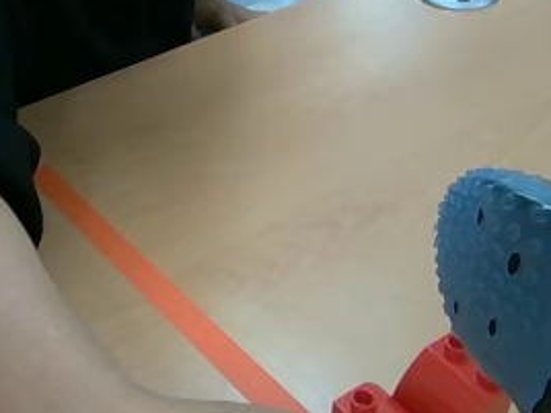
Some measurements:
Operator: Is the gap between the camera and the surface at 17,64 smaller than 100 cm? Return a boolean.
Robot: True
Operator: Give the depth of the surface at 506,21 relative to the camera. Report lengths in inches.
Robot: Approximately 31.0 in
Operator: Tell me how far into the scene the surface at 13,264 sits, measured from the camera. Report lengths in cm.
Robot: Approximately 38.1 cm
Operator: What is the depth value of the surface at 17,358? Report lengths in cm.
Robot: Approximately 34.7 cm
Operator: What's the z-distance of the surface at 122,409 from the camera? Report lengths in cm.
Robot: Approximately 32.2 cm
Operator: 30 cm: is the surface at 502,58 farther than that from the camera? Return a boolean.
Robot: True
